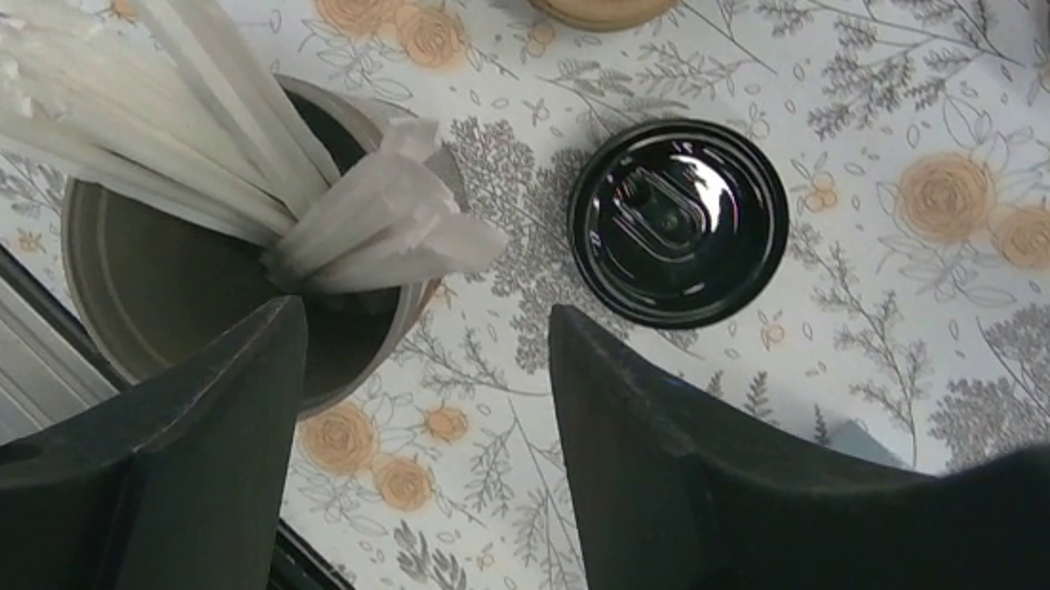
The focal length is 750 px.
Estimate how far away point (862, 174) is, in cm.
33.1
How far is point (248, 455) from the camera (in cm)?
10.7
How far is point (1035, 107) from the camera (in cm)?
31.8
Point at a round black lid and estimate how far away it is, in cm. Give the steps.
Position in the image: (680, 204)
Edges: (571, 224), (786, 224)
Size in the image = 786 − 571 = 215 px
Actual size ≈ 8.8 cm
Depth = focal length × actual size ÷ size in the image = 750 × 8.8 ÷ 215 = 30.7 cm
